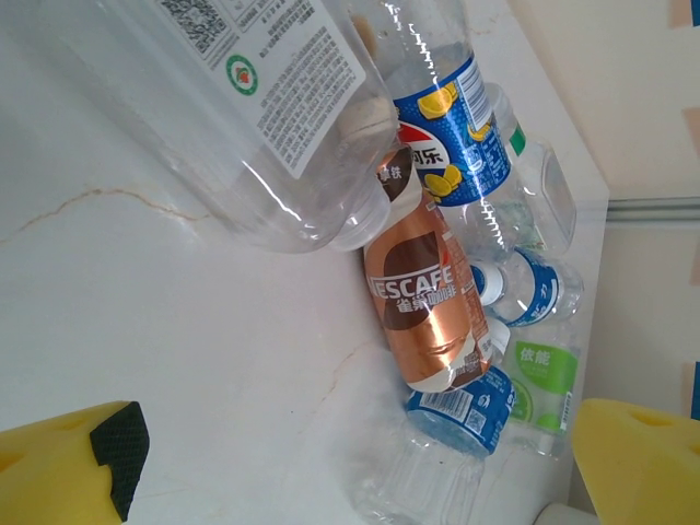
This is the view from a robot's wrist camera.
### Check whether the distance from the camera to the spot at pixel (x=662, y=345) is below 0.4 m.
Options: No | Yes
No

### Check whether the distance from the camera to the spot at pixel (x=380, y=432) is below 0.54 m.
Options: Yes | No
Yes

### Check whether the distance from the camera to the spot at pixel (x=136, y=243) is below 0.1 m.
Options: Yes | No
No

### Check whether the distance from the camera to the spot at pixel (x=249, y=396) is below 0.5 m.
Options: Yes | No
Yes

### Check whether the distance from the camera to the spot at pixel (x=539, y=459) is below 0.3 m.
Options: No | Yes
No

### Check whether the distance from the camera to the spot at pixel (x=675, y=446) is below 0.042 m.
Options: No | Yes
No

